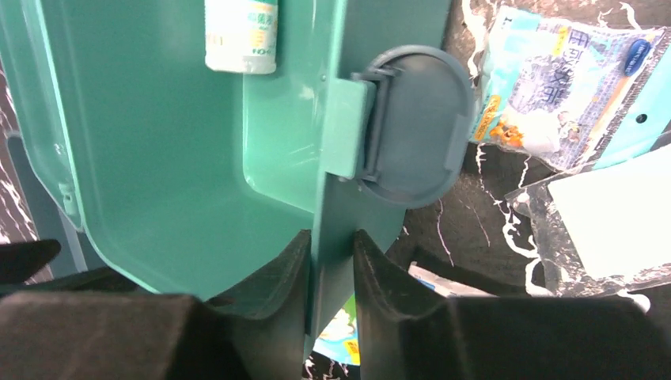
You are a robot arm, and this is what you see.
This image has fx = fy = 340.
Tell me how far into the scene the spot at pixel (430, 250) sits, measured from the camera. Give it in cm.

24.9 cm

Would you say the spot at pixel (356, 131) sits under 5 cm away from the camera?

no

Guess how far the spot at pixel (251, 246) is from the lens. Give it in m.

0.225 m

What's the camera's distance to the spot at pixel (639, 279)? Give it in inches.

7.8 in

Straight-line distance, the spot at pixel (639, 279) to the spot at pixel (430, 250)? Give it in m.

0.121 m

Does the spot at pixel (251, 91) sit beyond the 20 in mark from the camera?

no

